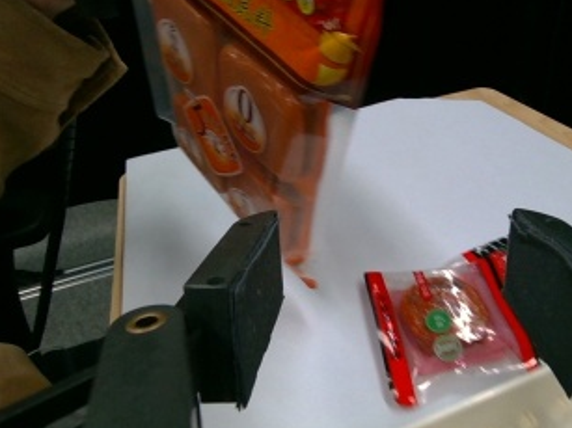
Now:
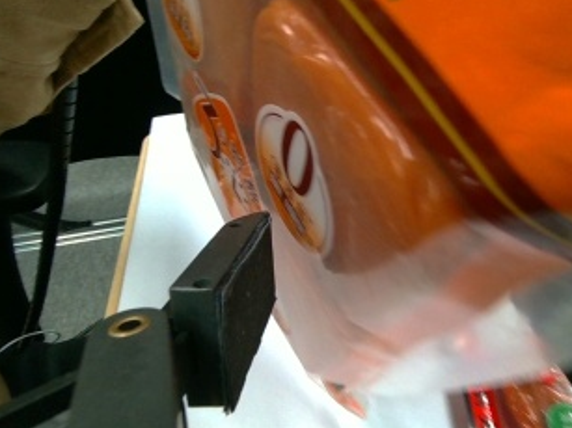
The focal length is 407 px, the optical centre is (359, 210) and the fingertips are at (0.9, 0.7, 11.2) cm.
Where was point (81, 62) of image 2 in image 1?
[82, 102]
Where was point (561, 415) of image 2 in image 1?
[434, 317]
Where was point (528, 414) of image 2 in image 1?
[414, 320]
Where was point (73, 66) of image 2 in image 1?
[77, 105]
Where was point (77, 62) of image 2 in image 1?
[80, 102]
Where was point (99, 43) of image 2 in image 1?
[97, 87]
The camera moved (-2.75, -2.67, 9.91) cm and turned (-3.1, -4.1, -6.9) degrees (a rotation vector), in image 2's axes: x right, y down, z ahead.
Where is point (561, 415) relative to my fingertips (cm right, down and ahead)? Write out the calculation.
In image 1: (434, 317)
Lens distortion: small
Without the rotation = (434, 317) rotated by (3.1, 4.1, 6.9) degrees = (451, 305)
Shift in x = 451 - 561 = -110 px
Pixels from centre = 451 - 359 = 92 px
Depth = (focal length * move right - pixels from centre * move ahead) / shift = (407 * (-2.75) - 92 * 9.91) / (-110) = (-1119.25 - 911.72) / (-110) = -2030.97 / (-110) = 18.5 cm
Right of the camera ≈ 9.3 cm
Down from the camera ≈ 9.5 cm
From the fingertips = (right, down, depth) - fingertips = (9.3, 9.5, 18.5) - (0.9, 0.7, 11.2) = (8.4, 8.8, 7.3) cm
Between the fingers? no
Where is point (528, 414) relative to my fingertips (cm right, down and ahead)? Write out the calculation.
In image 1: (414, 320)
Lens distortion: small
Without the rotation = (414, 320) rotated by (3.1, 4.1, 6.9) degrees = (431, 305)
Shift in y = 305 - 414 = -109 px
Pixels from centre = 305 - 210 = 95 px
Depth = (focal length * move down - pixels from centre * move ahead) / shift = (407 * (-2.67) - 95 * 9.91) / (-109) = (-1086.69 - 941.45) / (-109) = -2028.14 / (-109) = 18.6 cm
Right of the camera = (x - centre x) * depth / focal length = (528 - 359) * 18.6 / 407 = 7.7 cm
Down from the camera = (y - centre y) * depth / focal length = (414 - 210) * 18.6 / 407 = 9.3 cm
From the fingertips = (right, down, depth) - fingertips = (7.7, 9.3, 18.6) - (0.9, 0.7, 11.2) = (6.8, 8.6, 7.4) cm
Between the fingers? no
